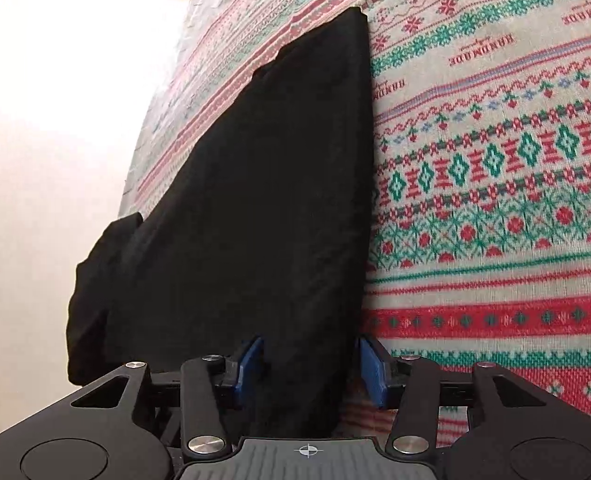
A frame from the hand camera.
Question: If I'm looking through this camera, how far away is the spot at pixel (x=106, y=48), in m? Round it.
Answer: 1.46m.

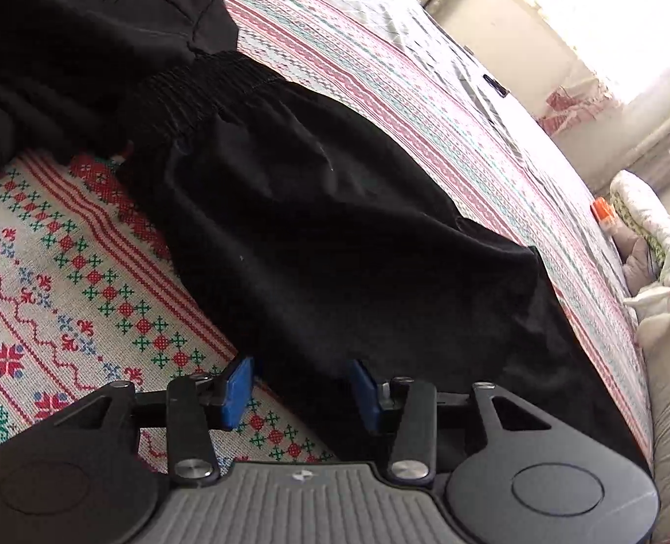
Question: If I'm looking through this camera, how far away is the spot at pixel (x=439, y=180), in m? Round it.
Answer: 0.37m.

